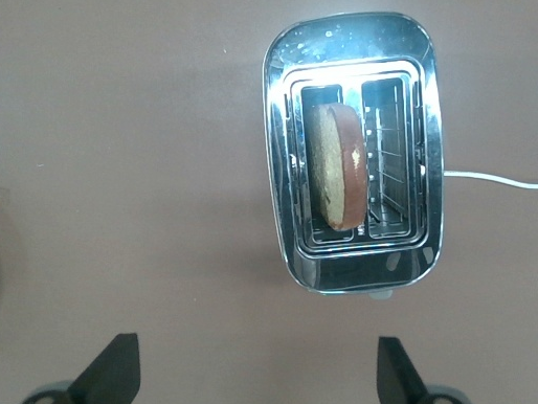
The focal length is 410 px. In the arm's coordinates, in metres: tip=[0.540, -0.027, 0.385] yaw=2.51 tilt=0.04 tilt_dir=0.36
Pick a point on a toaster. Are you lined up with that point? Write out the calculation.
Toaster: pixel (368, 63)
Where the gripper would land: (279, 230)
Offset right in the picture: about 0.077 m
Offset up in the picture: about 0.145 m
Picture right, in the arm's axes = (cos(yaw), sin(yaw)) = (cos(2.51), sin(2.51)) = (-0.807, 0.590)
Picture up, in the arm's axes = (-sin(yaw), cos(yaw)) = (-0.590, -0.807)
Move = offset right * picture right + offset up * picture up = 0.077 * (-0.807, 0.590) + 0.145 * (-0.590, -0.807) = (-0.148, -0.072) m
New position = tip + move = (0.540, -0.027) + (-0.148, -0.072) = (0.392, -0.099) m
Distance to move = sqrt((-0.148)^2 + (-0.072)^2) = 0.165 m
Lined up (within 0.02 m)? 0.165 >= 0.02, so no
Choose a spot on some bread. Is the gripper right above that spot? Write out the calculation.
Bread: pixel (334, 134)
Where the gripper would land: (279, 230)
Offset right in the picture: about 0.044 m
Offset up in the picture: about 0.085 m
Picture right, in the arm's axes = (cos(yaw), sin(yaw)) = (cos(2.51), sin(2.51)) = (-0.807, 0.590)
Picture up, in the arm's axes = (-sin(yaw), cos(yaw)) = (-0.590, -0.807)
Move = offset right * picture right + offset up * picture up = 0.044 * (-0.807, 0.590) + 0.085 * (-0.590, -0.807) = (-0.086, -0.043) m
New position = tip + move = (0.540, -0.027) + (-0.086, -0.043) = (0.454, -0.070) m
Distance to move = sqrt((-0.086)^2 + (-0.043)^2) = 0.096 m
Lined up (within 0.02 m)? 0.096 >= 0.02, so no
